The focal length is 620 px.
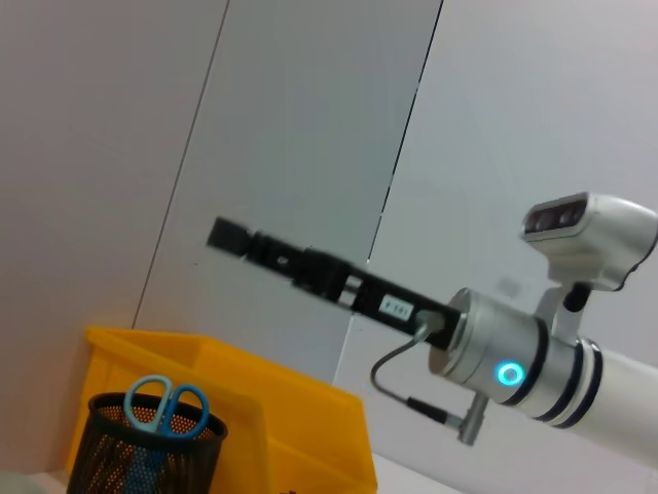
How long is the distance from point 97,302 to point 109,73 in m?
0.18

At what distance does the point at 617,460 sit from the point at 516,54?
1.699 ft

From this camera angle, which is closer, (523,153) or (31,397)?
(31,397)

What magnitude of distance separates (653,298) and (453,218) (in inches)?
9.97

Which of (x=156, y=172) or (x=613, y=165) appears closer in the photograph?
(x=156, y=172)

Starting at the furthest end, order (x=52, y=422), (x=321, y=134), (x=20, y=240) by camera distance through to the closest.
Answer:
(x=321, y=134), (x=52, y=422), (x=20, y=240)

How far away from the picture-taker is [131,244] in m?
0.52

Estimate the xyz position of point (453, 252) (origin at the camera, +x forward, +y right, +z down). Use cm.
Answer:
(83.5, 17.6, 0.5)

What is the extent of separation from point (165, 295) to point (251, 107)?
0.651 feet

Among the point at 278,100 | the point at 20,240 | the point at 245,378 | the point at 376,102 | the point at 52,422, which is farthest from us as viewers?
the point at 376,102

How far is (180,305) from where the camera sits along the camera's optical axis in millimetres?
587

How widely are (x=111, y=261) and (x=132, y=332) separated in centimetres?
6.3

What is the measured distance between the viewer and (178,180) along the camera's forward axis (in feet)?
1.81

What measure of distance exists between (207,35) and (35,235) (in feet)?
0.73

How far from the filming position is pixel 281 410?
54.0 centimetres

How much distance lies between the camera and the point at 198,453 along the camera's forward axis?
34.7 centimetres

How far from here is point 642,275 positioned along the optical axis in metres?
0.74

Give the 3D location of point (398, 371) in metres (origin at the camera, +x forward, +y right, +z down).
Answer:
(0.845, 0.103, 0.164)

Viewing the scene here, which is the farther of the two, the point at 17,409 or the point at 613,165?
the point at 613,165

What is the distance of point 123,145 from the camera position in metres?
0.49

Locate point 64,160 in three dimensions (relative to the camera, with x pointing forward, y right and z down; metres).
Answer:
(0.454, -0.185, -0.064)

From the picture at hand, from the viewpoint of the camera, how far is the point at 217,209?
600mm

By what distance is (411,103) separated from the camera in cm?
88.0
